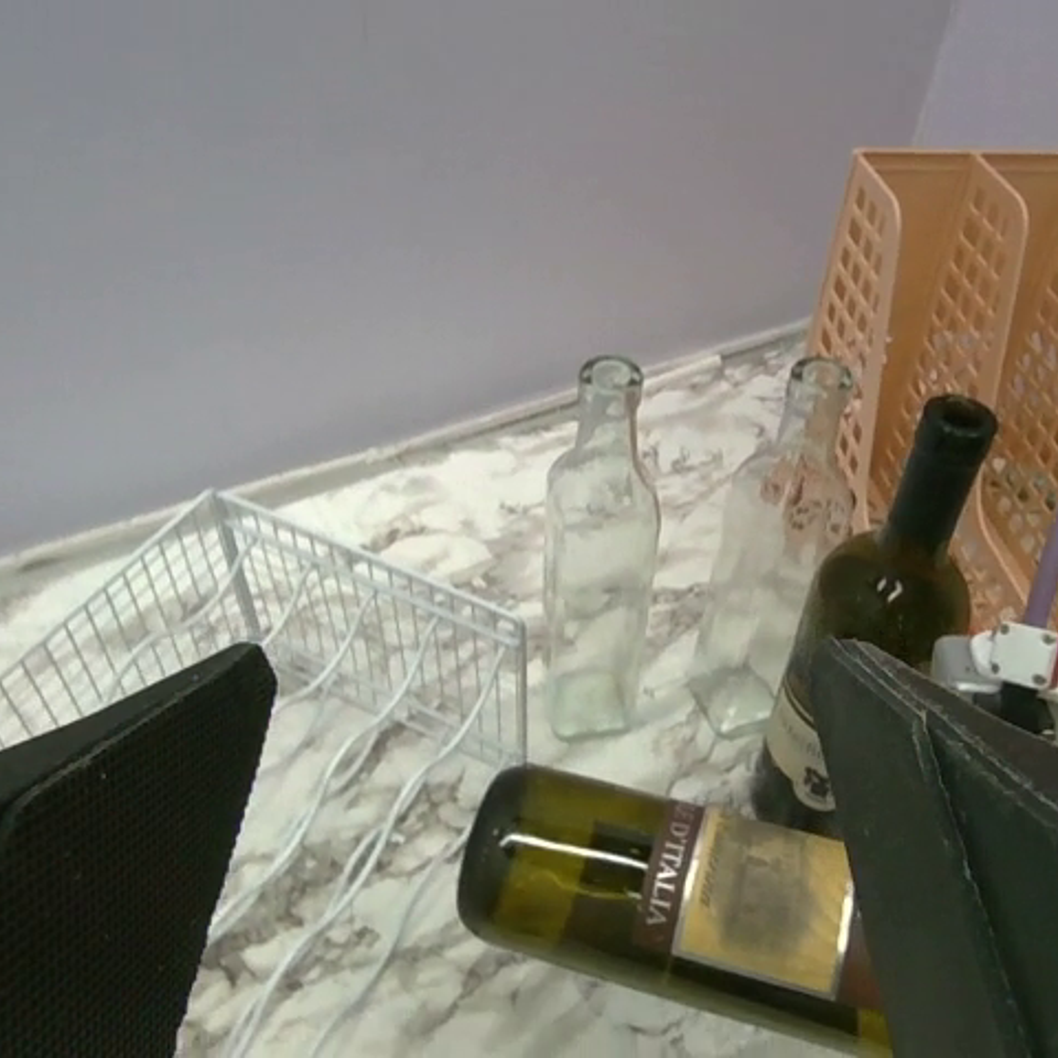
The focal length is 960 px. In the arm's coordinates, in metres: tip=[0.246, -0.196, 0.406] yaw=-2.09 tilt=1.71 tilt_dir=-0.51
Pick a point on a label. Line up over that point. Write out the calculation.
Label: at (746, 902)
Spot straight below the gripper: below the picture
Error right in the picture ≈ 0.079 m
Error up in the picture ≈ 0.067 m
Picture right, in the arm's axes = (cos(yaw), sin(yaw)) = (cos(-2.09), sin(-2.09)) = (-0.496, -0.868)
Picture up, in the arm's axes = (-sin(yaw), cos(yaw)) = (0.868, -0.496)
Move = error right × picture right + error up × picture up = 0.079 × (-0.496, -0.868) + 0.067 × (0.868, -0.496) = (0.019, -0.102) m
Target = tip + move = (0.246, -0.196) + (0.019, -0.102) = (0.265, -0.298) m
Distance to move = √(0.019² + (-0.102)²) = 0.104 m
Lined up before moving (within 0.02 m)? 0.104 ≥ 0.02, so no
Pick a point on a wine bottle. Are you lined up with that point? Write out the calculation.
Wine bottle: at (673, 898)
Spot straight below the gripper: below the picture
Error right in the picture ≈ 0.054 m
Error up in the picture ≈ 0.071 m
Picture right, in the arm's axes = (cos(yaw), sin(yaw)) = (cos(-2.09), sin(-2.09)) = (-0.496, -0.868)
Picture up, in the arm's axes = (-sin(yaw), cos(yaw)) = (0.868, -0.496)
Move = error right × picture right + error up × picture up = 0.054 × (-0.496, -0.868) + 0.071 × (0.868, -0.496) = (0.035, -0.082) m
Target = tip + move = (0.246, -0.196) + (0.035, -0.082) = (0.281, -0.278) m
Distance to move = √(0.035² + (-0.082)²) = 0.089 m
Lined up (within 0.02 m)? 0.089 ≥ 0.02, so no
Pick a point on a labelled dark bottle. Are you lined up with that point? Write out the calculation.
Labelled dark bottle: at (887, 596)
Spot straight below the gripper: below the picture
Error right in the picture ≈ 0.153 m
Error up in the picture ≈ 0.194 m
Picture right, in the arm's axes = (cos(yaw), sin(yaw)) = (cos(-2.09), sin(-2.09)) = (-0.496, -0.868)
Picture up, in the arm's axes = (-sin(yaw), cos(yaw)) = (0.868, -0.496)
Move = error right × picture right + error up × picture up = 0.153 × (-0.496, -0.868) + 0.194 × (0.868, -0.496) = (0.093, -0.229) m
Target = tip + move = (0.246, -0.196) + (0.093, -0.229) = (0.339, -0.425) m
Distance to move = √(0.093² + (-0.229)²) = 0.247 m
Lined up (within 0.02 m)? 0.247 ≥ 0.02, so no
